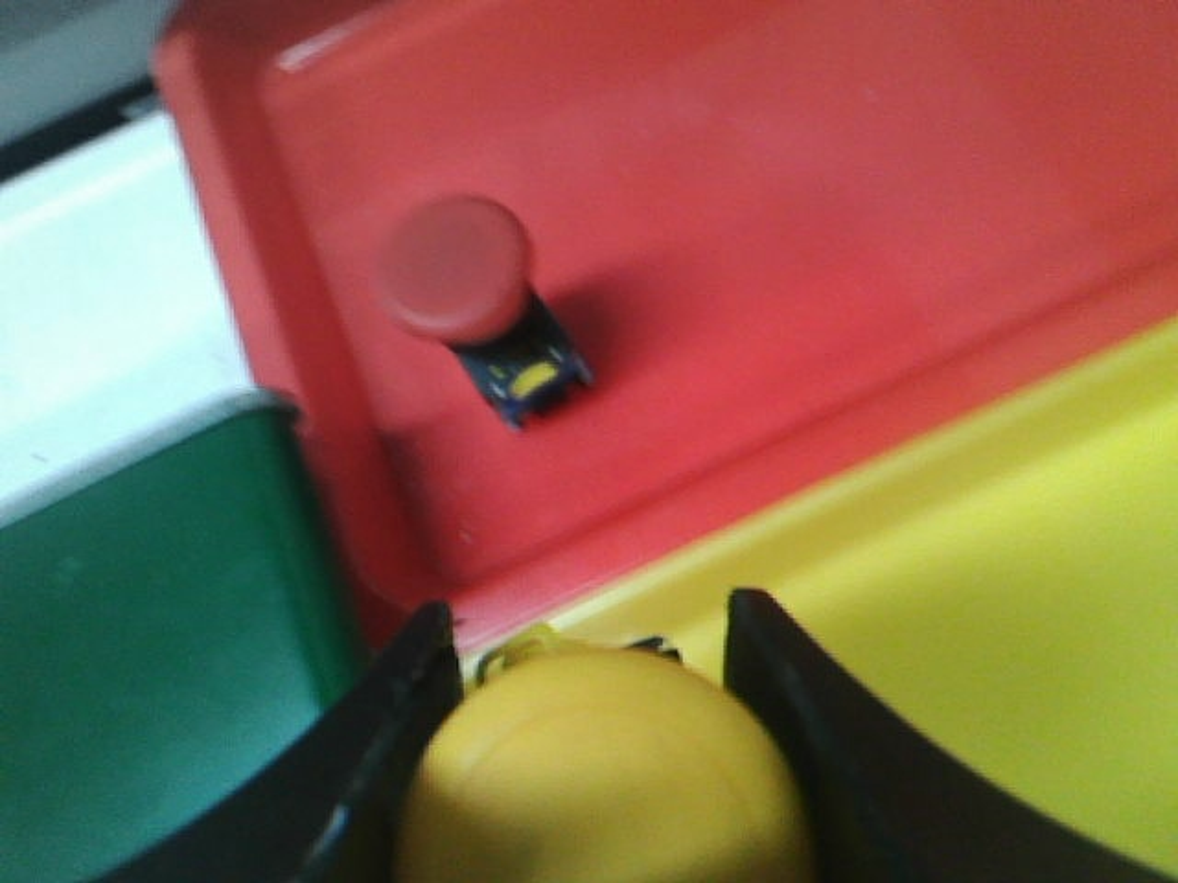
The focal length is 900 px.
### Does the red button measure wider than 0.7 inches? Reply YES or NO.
YES

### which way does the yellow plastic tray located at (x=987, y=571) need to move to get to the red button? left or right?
left

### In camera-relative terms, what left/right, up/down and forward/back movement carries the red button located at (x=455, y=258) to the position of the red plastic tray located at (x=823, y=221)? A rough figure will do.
right: 4 inches, then up: 1 inch, then forward: 3 inches

